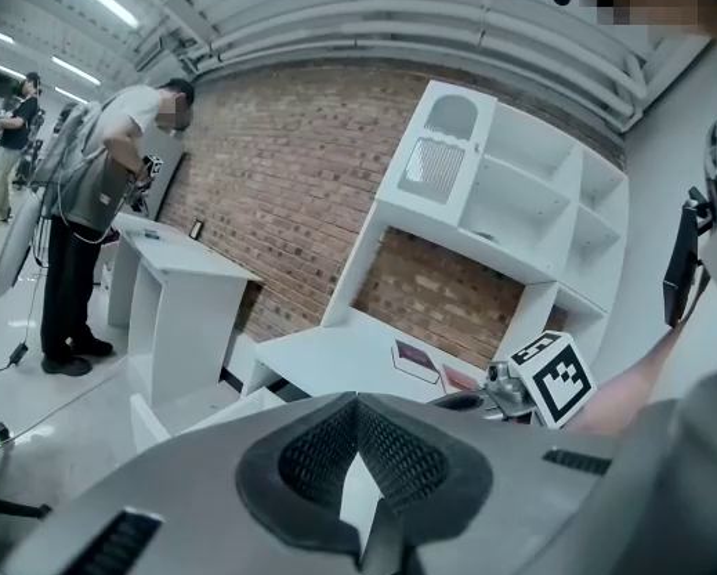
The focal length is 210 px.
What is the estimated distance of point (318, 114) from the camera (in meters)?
1.159

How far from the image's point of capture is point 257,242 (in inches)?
47.30

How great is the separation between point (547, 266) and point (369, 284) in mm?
769

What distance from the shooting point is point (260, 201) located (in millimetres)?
1216

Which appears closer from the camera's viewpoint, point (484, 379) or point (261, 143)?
point (484, 379)

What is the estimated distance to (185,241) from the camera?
1165 millimetres

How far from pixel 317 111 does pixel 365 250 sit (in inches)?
45.03

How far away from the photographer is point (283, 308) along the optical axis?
1.140m

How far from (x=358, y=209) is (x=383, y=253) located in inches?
10.95

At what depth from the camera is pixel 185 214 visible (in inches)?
55.70

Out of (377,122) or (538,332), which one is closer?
(538,332)

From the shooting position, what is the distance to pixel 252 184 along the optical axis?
4.081 ft

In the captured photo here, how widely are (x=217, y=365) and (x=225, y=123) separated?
1.974m

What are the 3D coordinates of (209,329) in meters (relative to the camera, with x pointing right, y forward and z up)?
(-0.759, 0.917, -0.212)

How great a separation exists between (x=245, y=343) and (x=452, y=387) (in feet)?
3.789

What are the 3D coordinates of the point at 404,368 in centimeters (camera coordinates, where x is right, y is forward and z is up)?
(15.2, 65.9, -26.9)

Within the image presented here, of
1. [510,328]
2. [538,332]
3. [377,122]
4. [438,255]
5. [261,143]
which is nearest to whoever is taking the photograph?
[538,332]

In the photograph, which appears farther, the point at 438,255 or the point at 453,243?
the point at 438,255

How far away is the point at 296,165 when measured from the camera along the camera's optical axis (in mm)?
1167

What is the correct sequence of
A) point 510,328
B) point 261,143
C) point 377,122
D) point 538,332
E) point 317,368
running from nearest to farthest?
1. point 317,368
2. point 538,332
3. point 510,328
4. point 377,122
5. point 261,143

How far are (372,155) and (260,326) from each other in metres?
1.188

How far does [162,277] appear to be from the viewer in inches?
24.83

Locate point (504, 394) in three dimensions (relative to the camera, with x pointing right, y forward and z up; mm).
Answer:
(146, 169, -106)
